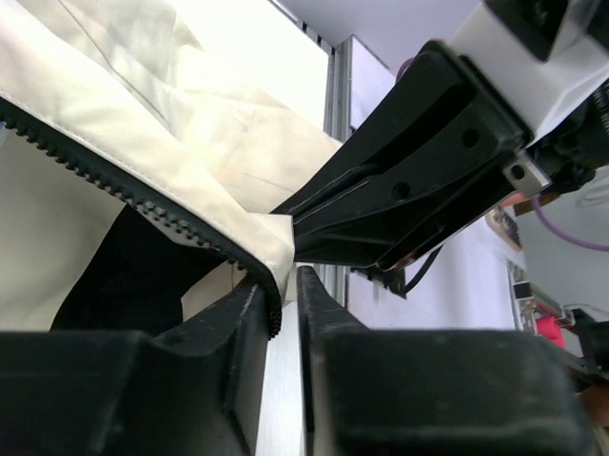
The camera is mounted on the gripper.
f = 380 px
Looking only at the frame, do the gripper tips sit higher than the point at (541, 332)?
Yes
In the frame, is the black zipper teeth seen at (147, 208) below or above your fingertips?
Above
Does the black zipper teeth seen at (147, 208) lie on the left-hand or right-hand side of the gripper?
Left
